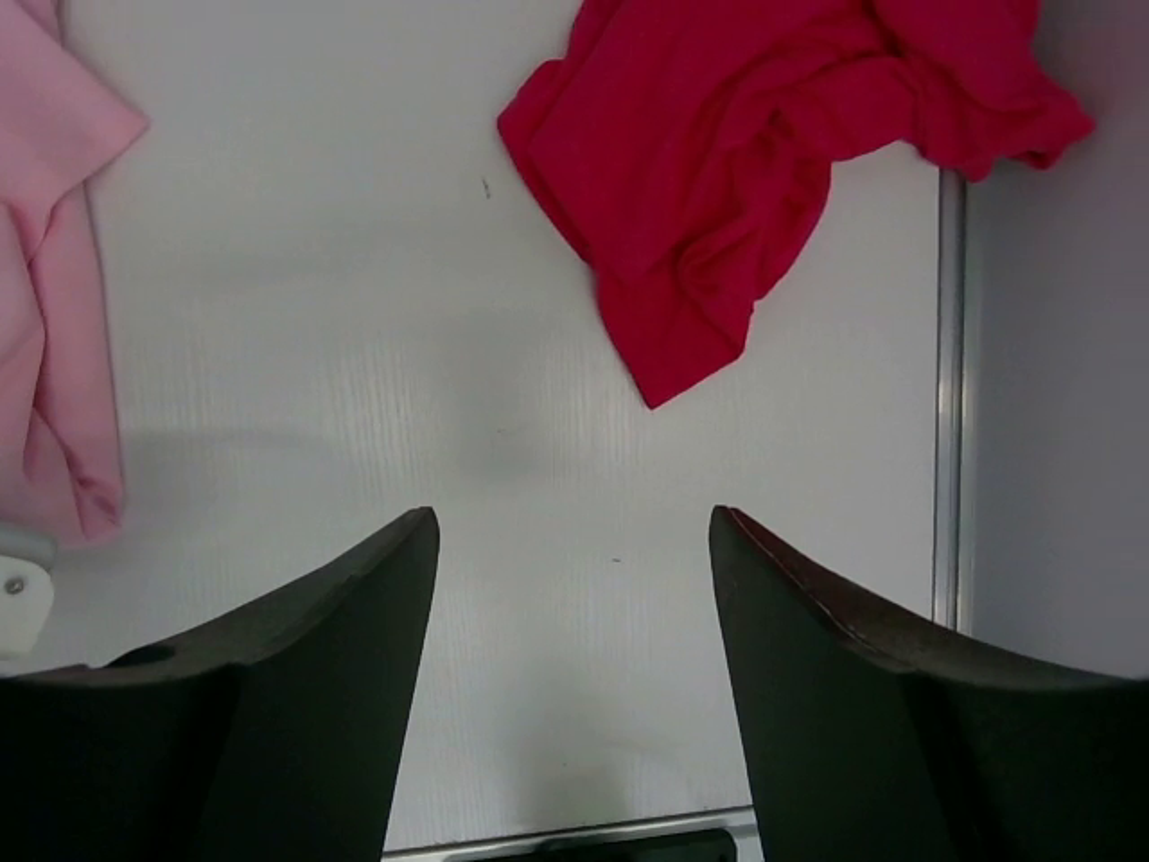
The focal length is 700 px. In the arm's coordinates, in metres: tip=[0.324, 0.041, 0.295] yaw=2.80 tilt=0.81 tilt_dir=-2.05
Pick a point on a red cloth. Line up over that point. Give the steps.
Red cloth: pixel (675, 144)
Where the gripper would land: (510, 433)
Gap right in the picture ≈ 0.089 m
Gap up in the picture ≈ 0.160 m
Picture right, in the arm's axes = (cos(yaw), sin(yaw)) = (cos(2.80), sin(2.80)) = (-0.942, 0.335)
Picture up, in the arm's axes = (-sin(yaw), cos(yaw)) = (-0.335, -0.942)
Move = gap right · picture right + gap up · picture up = 0.089 · (-0.942, 0.335) + 0.160 · (-0.335, -0.942) = (-0.137, -0.121) m
New position = tip + move = (0.324, 0.041) + (-0.137, -0.121) = (0.187, -0.080) m
Length of the move = √((-0.137)² + (-0.121)²) = 0.183 m
Lined up to begin with (within 0.02 m)? 0.183 ≥ 0.02, so no
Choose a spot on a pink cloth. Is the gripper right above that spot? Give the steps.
Pink cloth: pixel (65, 126)
Where the gripper would land: (510, 433)
Gap right in the picture ≈ -0.235 m
Gap up in the picture ≈ 0.167 m
Picture right, in the arm's axes = (cos(yaw), sin(yaw)) = (cos(2.80), sin(2.80)) = (-0.942, 0.335)
Picture up, in the arm's axes = (-sin(yaw), cos(yaw)) = (-0.335, -0.942)
Move = gap right · picture right + gap up · picture up = -0.235 · (-0.942, 0.335) + 0.167 · (-0.335, -0.942) = (0.165, -0.236) m
New position = tip + move = (0.324, 0.041) + (0.165, -0.236) = (0.489, -0.195) m
Length of the move = √(0.165² + (-0.236)²) = 0.288 m
Lined up (within 0.02 m)? 0.288 ≥ 0.02, so no
